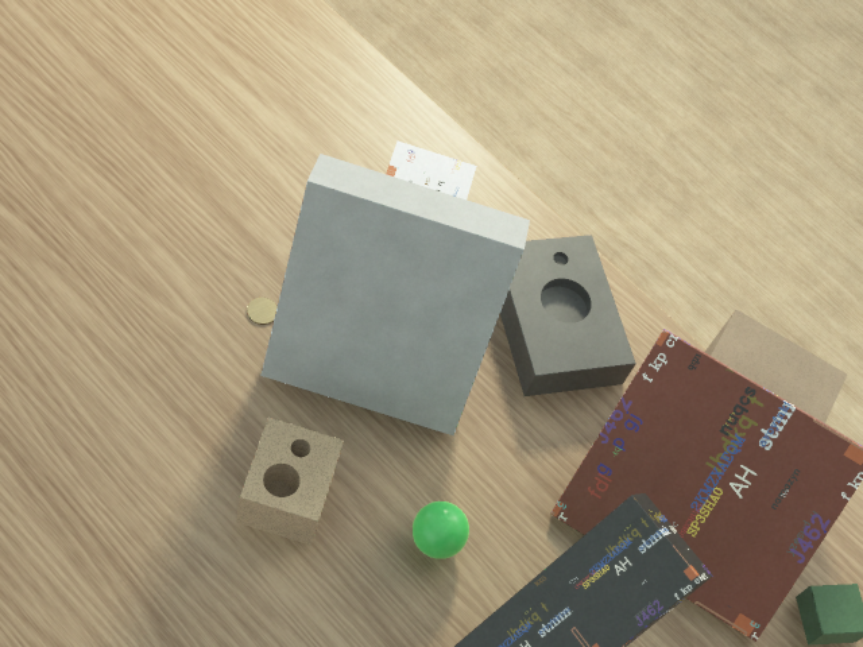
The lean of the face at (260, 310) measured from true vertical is 90°.
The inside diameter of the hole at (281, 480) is 25 mm.
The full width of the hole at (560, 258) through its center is 12 mm.
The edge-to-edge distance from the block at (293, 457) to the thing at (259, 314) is 100 mm.
